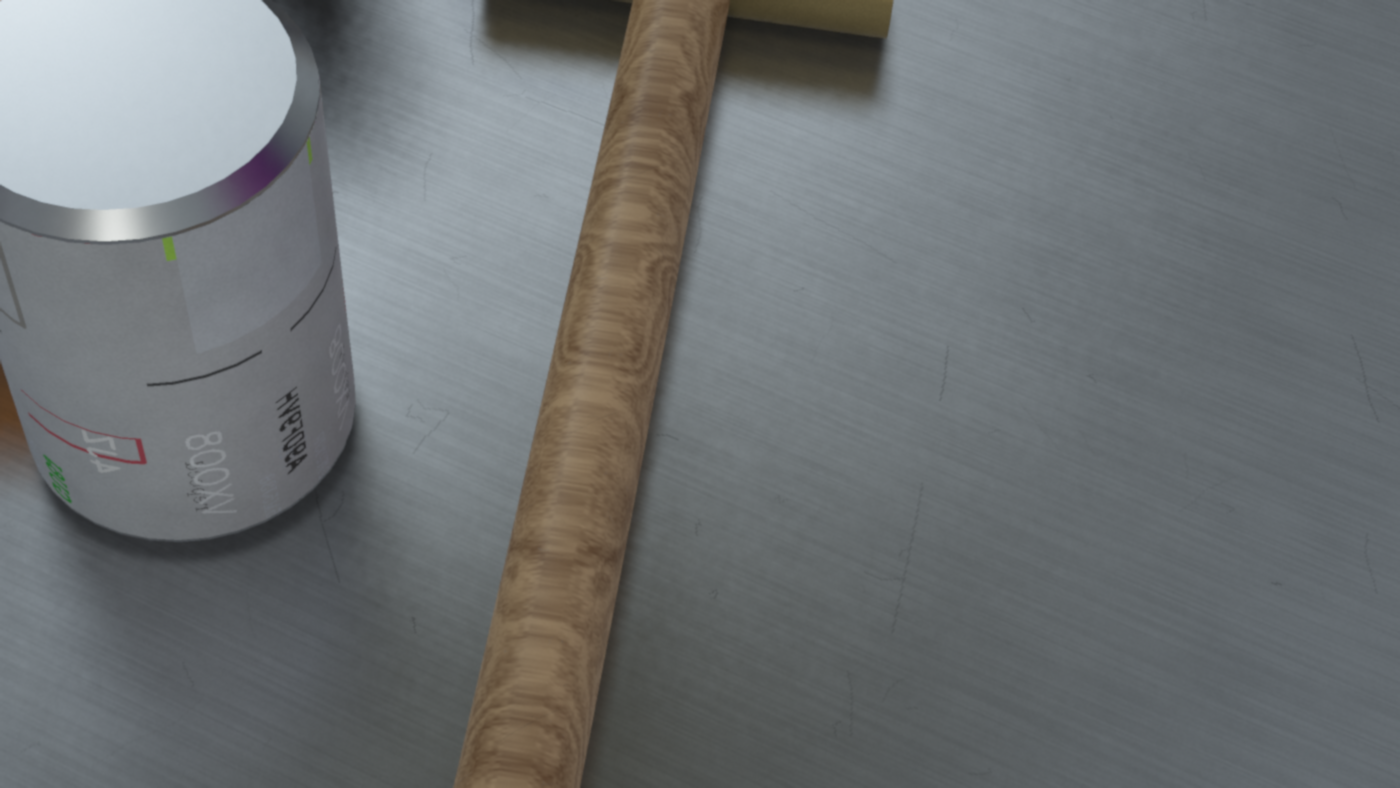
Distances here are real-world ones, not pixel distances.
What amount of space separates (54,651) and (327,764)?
0.065m

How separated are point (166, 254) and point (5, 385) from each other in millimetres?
123

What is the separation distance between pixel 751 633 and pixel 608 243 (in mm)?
99

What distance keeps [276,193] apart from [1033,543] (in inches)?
7.53

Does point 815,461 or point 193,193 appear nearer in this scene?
point 193,193

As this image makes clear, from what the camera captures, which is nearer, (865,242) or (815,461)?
(815,461)

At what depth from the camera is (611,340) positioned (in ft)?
1.641

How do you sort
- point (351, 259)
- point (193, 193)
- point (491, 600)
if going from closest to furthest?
1. point (193, 193)
2. point (491, 600)
3. point (351, 259)

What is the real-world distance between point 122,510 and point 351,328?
3.04 inches

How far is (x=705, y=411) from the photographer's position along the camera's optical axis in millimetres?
521

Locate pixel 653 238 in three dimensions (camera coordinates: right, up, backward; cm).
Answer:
(-1.1, 3.6, -52.1)

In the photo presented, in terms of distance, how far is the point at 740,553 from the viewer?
499mm

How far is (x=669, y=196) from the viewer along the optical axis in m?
0.530

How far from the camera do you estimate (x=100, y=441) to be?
18.06 inches

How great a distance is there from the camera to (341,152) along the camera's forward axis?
0.563 m

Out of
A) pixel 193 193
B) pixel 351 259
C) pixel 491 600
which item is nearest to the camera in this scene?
pixel 193 193

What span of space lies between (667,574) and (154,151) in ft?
0.494

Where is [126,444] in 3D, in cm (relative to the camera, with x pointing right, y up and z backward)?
(-11.8, -1.0, -45.8)

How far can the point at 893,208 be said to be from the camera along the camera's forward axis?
1.845ft

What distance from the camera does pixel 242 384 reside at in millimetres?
451

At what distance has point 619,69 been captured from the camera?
560 mm

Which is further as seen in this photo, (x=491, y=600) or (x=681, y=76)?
(x=681, y=76)

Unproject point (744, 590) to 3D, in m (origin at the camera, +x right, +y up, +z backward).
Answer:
(0.010, -0.044, -0.493)
